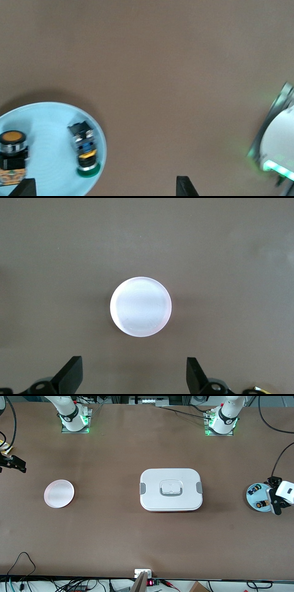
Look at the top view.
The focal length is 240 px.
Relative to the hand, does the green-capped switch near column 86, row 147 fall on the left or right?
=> That's left.
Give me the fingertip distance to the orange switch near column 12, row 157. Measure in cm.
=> It's 19.4 cm.
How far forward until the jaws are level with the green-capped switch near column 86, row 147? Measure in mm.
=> Still 168 mm.
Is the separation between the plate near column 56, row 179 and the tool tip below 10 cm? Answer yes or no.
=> No.
